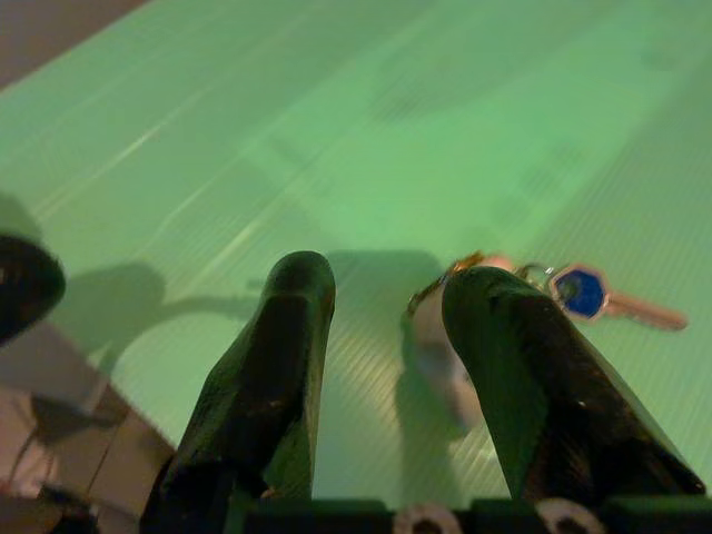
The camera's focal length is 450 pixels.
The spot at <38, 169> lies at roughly 21 centimetres from the camera.
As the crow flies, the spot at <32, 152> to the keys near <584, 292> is 26 centimetres.
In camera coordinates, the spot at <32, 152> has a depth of 21 centimetres.
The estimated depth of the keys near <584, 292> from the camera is 18 centimetres.
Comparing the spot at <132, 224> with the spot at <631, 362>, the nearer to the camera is the spot at <631, 362>.
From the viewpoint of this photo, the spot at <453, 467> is 15 centimetres away.
